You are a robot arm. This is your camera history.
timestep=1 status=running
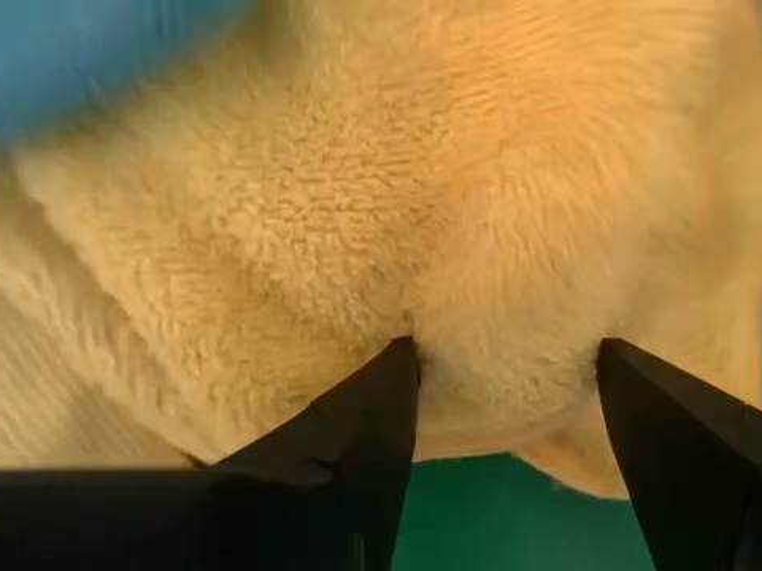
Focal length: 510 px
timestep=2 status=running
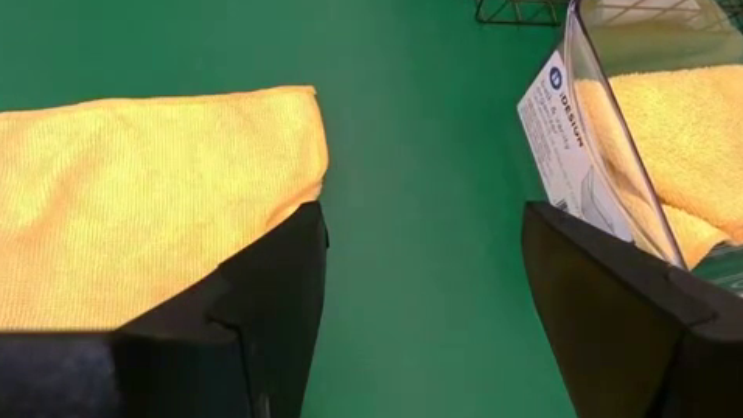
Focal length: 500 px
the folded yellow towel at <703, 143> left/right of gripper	Right
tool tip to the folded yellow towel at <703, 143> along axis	18.0 cm
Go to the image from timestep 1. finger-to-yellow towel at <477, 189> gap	4.0 cm
